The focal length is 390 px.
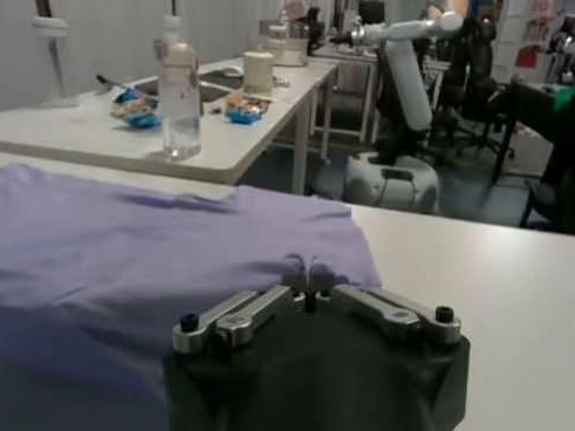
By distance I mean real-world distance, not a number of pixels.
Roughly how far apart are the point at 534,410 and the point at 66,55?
3.657ft

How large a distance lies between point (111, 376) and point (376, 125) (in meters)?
3.64

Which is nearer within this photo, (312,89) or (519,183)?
(312,89)

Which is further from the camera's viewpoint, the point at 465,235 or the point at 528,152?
the point at 528,152

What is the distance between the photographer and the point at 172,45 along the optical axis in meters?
0.65

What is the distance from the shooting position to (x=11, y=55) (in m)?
1.75

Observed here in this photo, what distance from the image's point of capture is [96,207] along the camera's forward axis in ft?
1.73

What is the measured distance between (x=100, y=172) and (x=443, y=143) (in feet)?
11.74

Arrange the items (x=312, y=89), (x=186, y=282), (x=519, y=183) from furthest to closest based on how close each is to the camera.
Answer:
(x=519, y=183) → (x=312, y=89) → (x=186, y=282)

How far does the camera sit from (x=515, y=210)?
100.41 inches

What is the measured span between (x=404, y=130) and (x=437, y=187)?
395mm

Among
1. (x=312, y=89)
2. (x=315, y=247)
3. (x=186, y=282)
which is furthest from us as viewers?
(x=312, y=89)

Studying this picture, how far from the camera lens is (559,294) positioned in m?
0.40

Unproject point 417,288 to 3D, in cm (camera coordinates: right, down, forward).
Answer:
(13.9, 7.8, 40.3)

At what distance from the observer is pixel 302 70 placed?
2016 millimetres

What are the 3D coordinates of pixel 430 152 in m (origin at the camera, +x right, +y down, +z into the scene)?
(1.275, -0.558, 3.364)

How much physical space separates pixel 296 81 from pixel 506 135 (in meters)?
1.90

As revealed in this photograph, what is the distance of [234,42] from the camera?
4054 mm

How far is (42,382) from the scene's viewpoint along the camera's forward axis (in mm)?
292

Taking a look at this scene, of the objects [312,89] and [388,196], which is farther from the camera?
[388,196]

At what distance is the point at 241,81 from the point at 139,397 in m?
1.37

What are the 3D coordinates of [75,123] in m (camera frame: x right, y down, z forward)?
(-0.460, -0.200, 0.883)

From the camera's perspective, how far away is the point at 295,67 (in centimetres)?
214.8
